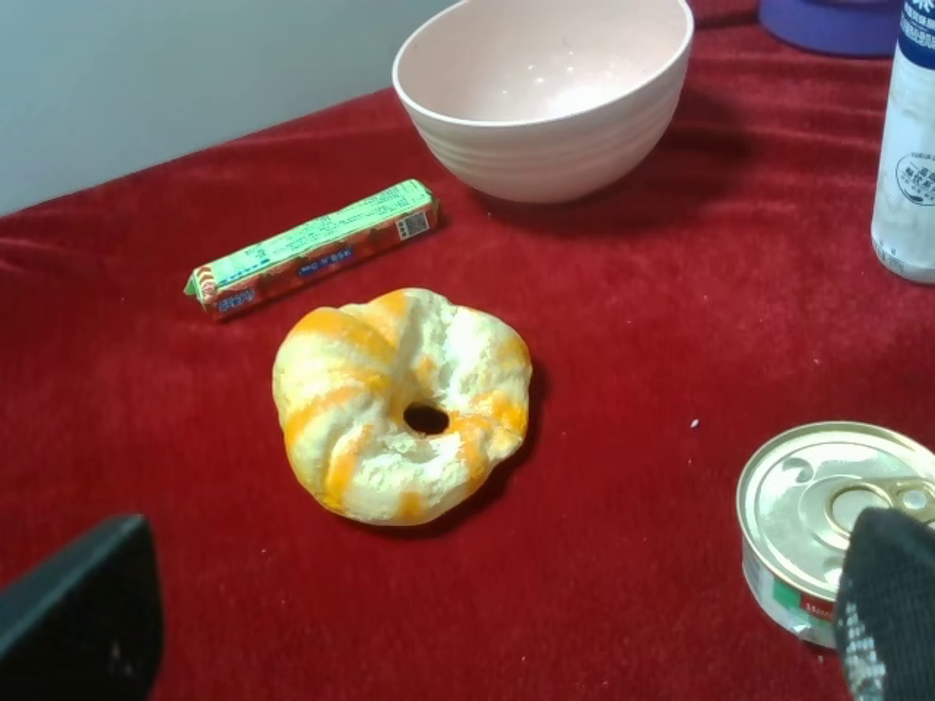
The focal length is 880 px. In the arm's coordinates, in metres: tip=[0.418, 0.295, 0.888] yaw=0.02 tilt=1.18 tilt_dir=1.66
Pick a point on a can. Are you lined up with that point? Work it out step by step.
Can: at (807, 485)
Going straight down, the gripper lands: below the image
Error right in the image ≈ 0.079 m
Error up in the image ≈ 0.099 m
Image right, in the arm's axes = (cos(yaw), sin(yaw)) = (cos(0.02), sin(0.02)) = (1.000, 0.020)
Image up, in the arm's axes = (-sin(yaw), cos(yaw)) = (-0.020, 1.000)
Move = error right × image right + error up × image up = 0.079 × (1.000, 0.020) + 0.099 × (-0.020, 1.000) = (0.077, 0.101) m
Target = tip + move = (0.418, 0.295) + (0.077, 0.101) = (0.495, 0.396) m
Length of the move = √(0.077² + 0.101²) = 0.127 m
Lined up (within 0.02 m)? 0.127 ≥ 0.02, so no
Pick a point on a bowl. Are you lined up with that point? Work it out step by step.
Bowl: at (541, 101)
Going straight down, the gripper lands: below the image
Error right in the image ≈ 0.011 m
Error up in the image ≈ 0.396 m
Image right, in the arm's axes = (cos(yaw), sin(yaw)) = (cos(0.02), sin(0.02)) = (1.000, 0.020)
Image up, in the arm's axes = (-sin(yaw), cos(yaw)) = (-0.020, 1.000)
Move = error right × image right + error up × image up = 0.011 × (1.000, 0.020) + 0.396 × (-0.020, 1.000) = (0.003, 0.396) m
Target = tip + move = (0.418, 0.295) + (0.003, 0.396) = (0.421, 0.691) m
Length of the move = √(0.003² + 0.396²) = 0.396 m
Lined up (within 0.02 m)? 0.396 ≥ 0.02, so no
